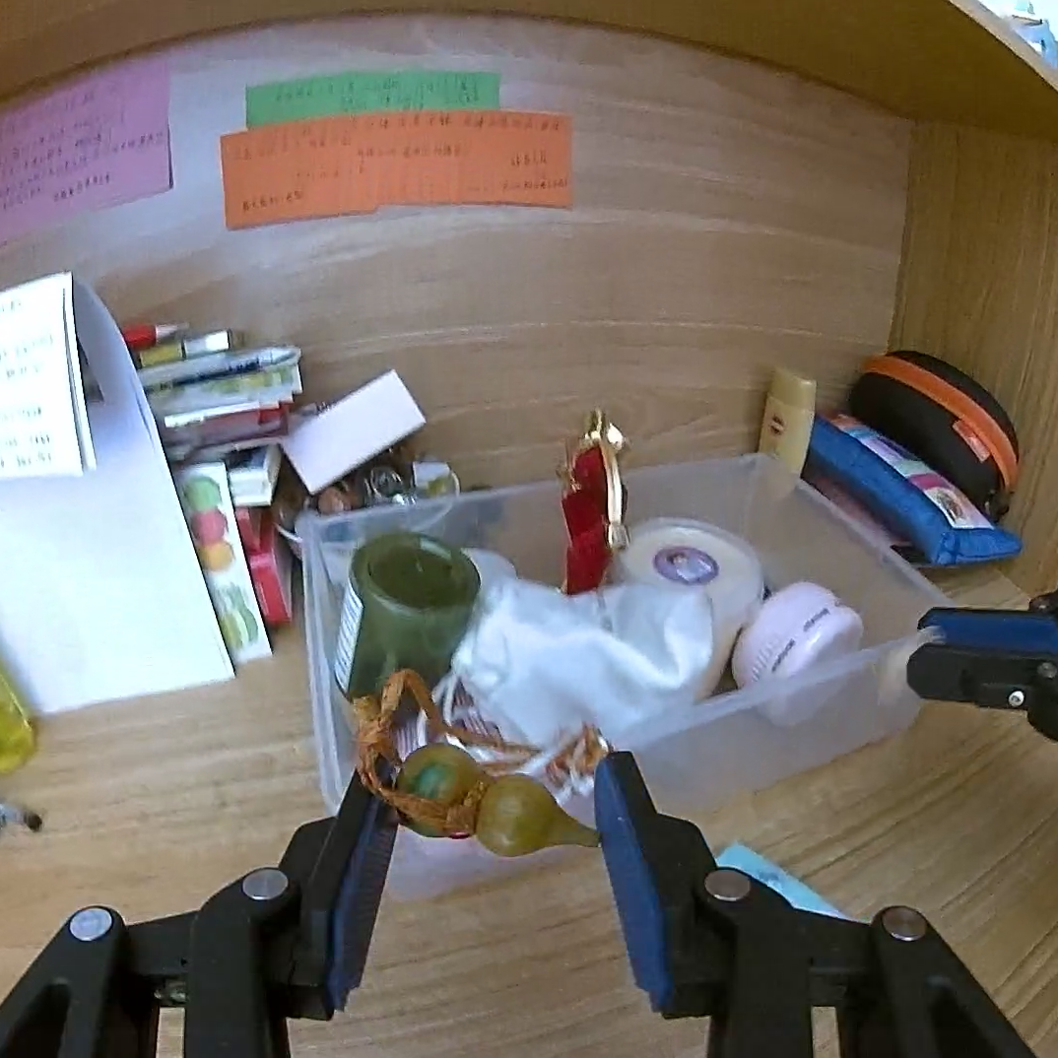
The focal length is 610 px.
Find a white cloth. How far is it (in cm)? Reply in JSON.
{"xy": [546, 662], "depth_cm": 17.1}
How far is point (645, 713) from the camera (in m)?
0.167
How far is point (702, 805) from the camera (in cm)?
22.6
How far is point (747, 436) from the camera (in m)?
0.455
